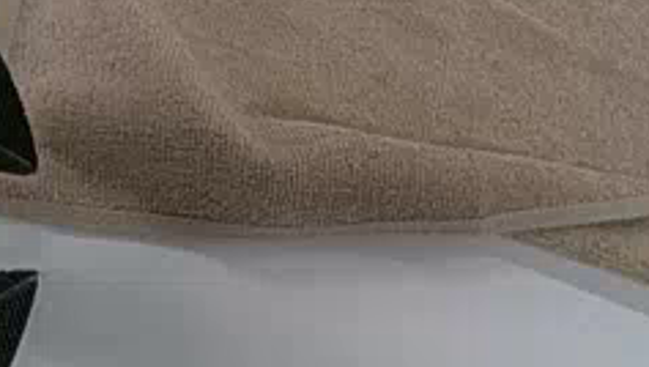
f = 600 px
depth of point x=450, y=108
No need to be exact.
11 in.

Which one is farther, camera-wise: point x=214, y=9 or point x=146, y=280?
Point x=214, y=9.

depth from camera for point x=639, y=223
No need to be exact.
12 in.

